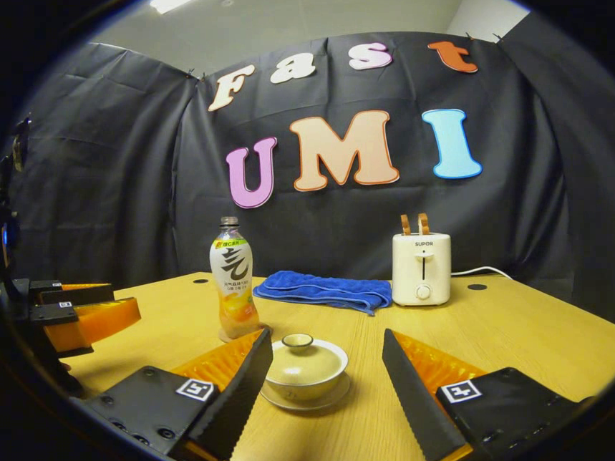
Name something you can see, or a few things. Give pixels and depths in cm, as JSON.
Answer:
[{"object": "toaster", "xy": [422, 268], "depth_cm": 38.8}, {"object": "lidded teacup", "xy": [305, 366], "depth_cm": 16.1}, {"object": "bottle", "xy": [233, 285], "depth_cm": 28.5}]

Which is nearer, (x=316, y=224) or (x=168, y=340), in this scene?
(x=168, y=340)

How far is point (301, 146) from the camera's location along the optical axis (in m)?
0.825

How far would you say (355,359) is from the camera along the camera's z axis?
9.51 inches

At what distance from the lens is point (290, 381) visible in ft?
0.488

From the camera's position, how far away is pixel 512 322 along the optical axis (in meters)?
0.229

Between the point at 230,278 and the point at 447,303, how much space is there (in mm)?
413

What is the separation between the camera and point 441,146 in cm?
63.7

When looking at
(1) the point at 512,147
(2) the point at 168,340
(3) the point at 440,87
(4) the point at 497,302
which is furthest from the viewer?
(3) the point at 440,87

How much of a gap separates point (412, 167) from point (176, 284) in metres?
0.900

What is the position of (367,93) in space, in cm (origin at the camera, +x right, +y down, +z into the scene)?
(22.9, -65.2, 77.2)

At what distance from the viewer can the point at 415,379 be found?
76 millimetres

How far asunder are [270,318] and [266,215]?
527mm

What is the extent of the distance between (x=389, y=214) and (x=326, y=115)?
51.6 centimetres

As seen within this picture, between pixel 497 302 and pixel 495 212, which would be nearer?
pixel 497 302

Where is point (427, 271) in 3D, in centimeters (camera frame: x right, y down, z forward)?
(22.4, 8.9, 38.4)

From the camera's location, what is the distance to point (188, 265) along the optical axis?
3.171 ft

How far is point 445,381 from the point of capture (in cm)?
6.7
